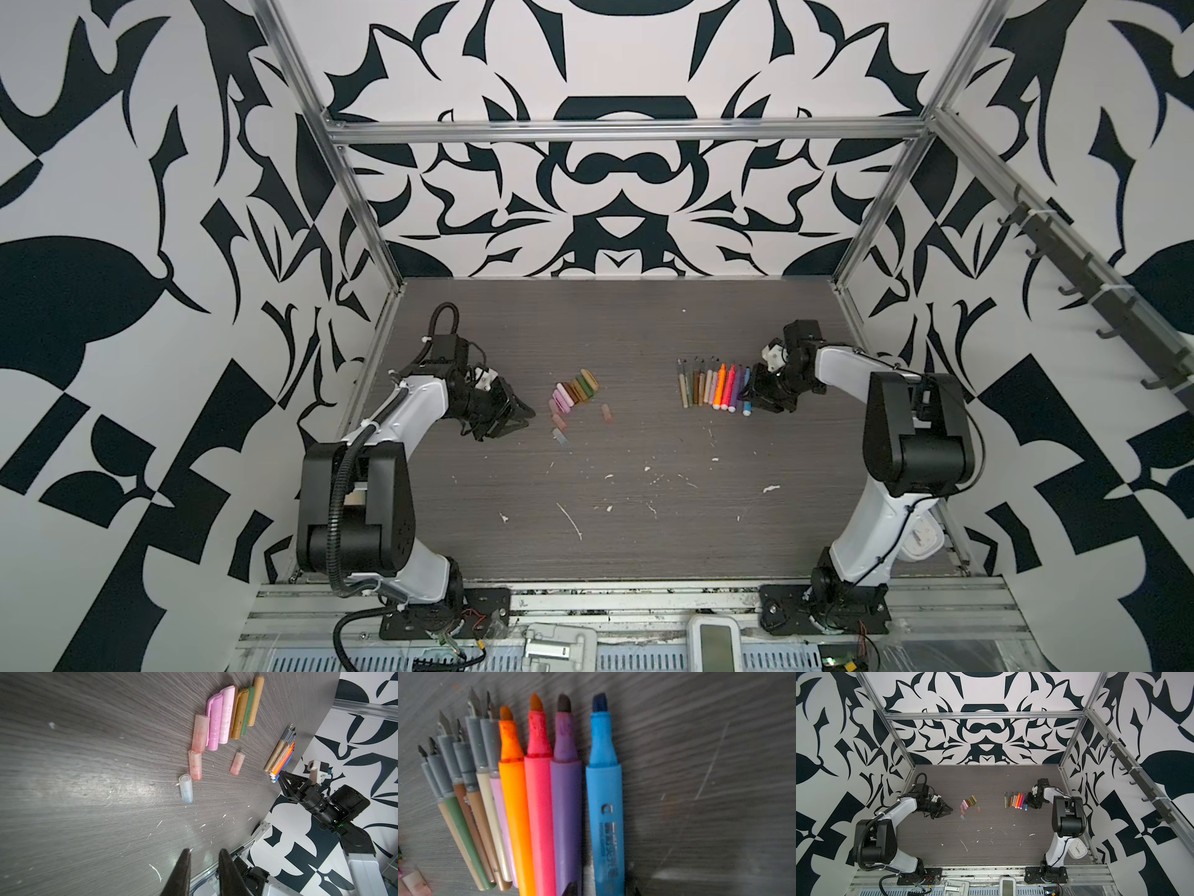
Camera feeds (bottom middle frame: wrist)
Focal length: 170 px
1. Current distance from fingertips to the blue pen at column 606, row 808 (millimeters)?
46 mm
